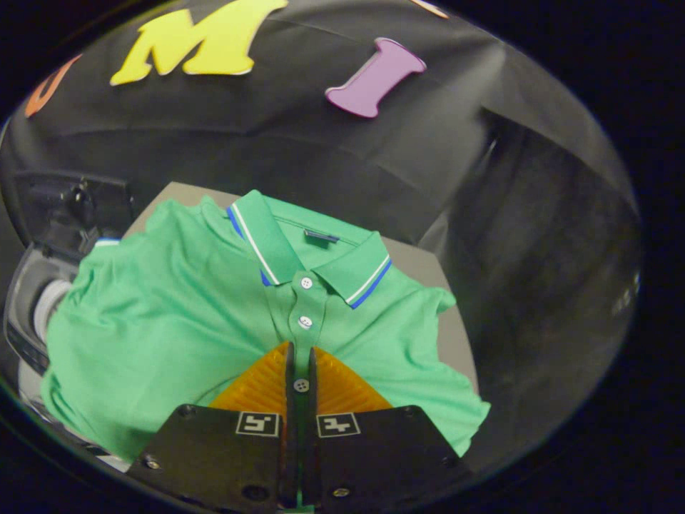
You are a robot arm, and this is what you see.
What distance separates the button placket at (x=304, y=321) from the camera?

5.6 in

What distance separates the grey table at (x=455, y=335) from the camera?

8.0 in

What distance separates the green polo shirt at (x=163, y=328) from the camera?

3.8 in

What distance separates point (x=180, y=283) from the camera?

4.7 in

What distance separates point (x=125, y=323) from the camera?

3.4 in

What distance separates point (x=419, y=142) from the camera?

19.0 in

